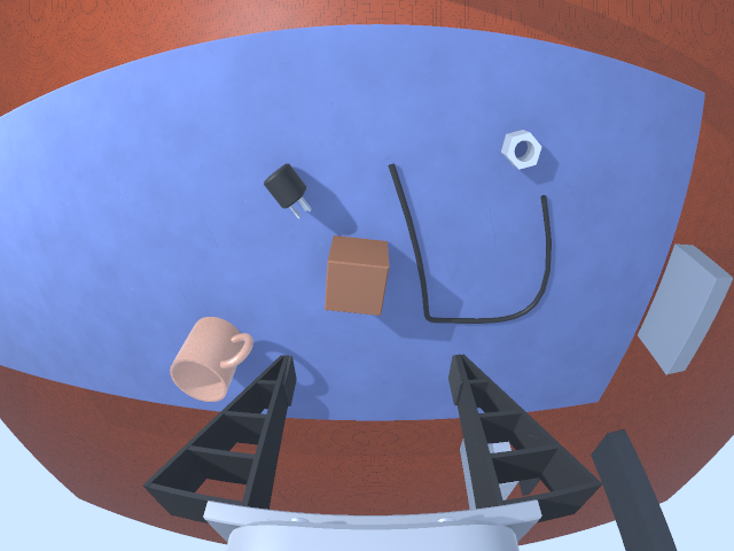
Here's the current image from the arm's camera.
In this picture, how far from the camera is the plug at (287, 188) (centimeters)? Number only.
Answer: 29.9
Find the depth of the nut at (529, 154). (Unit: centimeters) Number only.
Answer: 30.4
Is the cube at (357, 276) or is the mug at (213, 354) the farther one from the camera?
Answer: mug
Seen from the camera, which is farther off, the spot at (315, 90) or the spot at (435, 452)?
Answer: spot at (435, 452)
